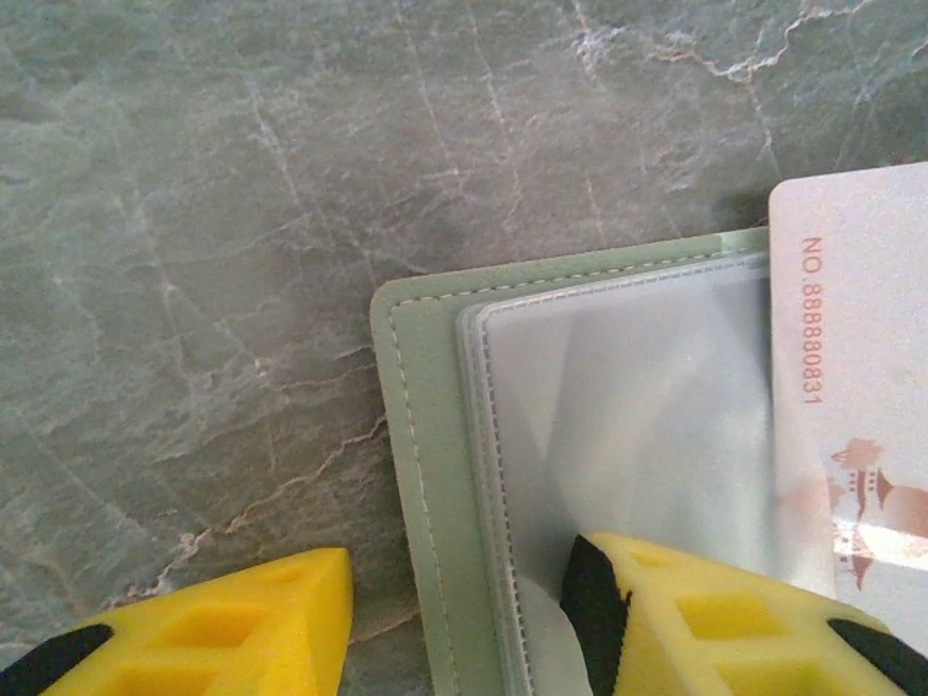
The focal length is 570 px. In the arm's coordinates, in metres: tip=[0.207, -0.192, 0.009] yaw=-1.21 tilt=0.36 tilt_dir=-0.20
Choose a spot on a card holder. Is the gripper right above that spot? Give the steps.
Card holder: at (421, 479)
Going straight down, the gripper lands at: (464, 560)
Gap right in the image: about -0.006 m
Gap up in the image: about 0.015 m
Image right, in the arm's axes = (cos(yaw), sin(yaw)) = (cos(-1.21), sin(-1.21)) = (0.353, -0.936)
Image up, in the arm's axes = (-sin(yaw), cos(yaw)) = (0.936, 0.353)
Move = gap right * image right + gap up * image up = -0.006 * (0.353, -0.936) + 0.015 * (0.936, 0.353) = (0.012, 0.011) m
Goal = tip + move = (0.207, -0.192) + (0.012, 0.011) = (0.219, -0.181) m
Distance to move = sqrt(0.012^2 + 0.011^2) = 0.016 m
Lined up (within 0.02 m)? 0.016 < 0.02, so yes
